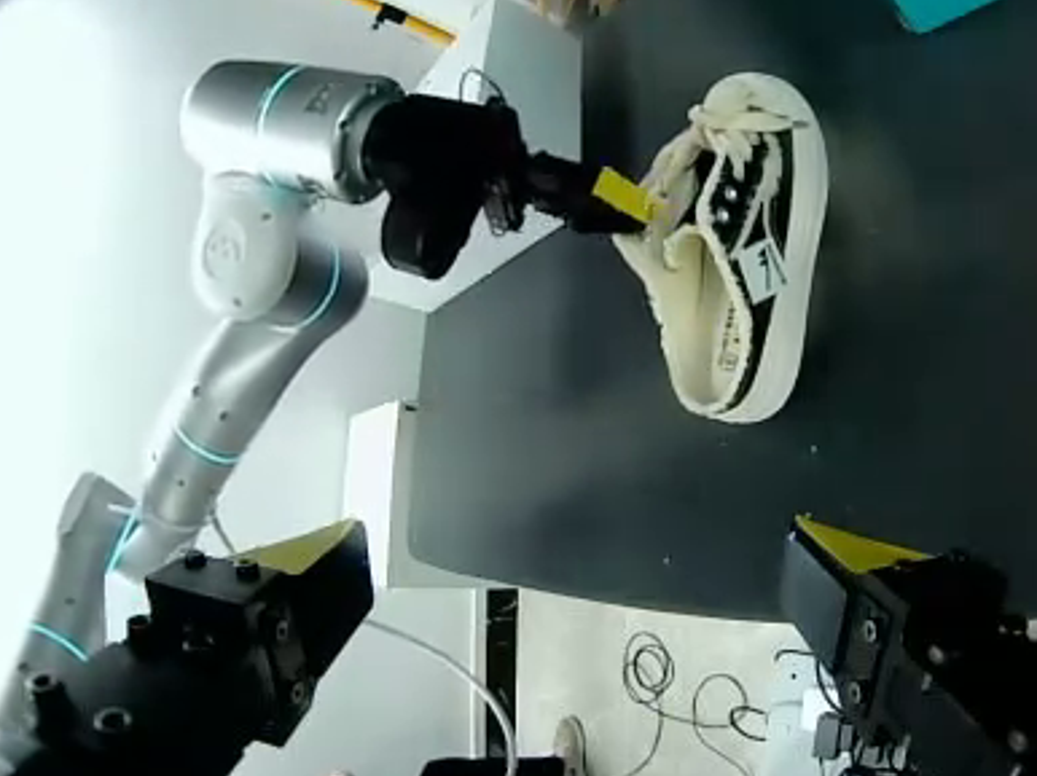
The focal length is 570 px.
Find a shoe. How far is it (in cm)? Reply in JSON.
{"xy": [724, 259], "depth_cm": 31.6}
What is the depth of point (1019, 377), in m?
0.235
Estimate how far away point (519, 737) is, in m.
1.579
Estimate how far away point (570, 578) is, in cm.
47.8
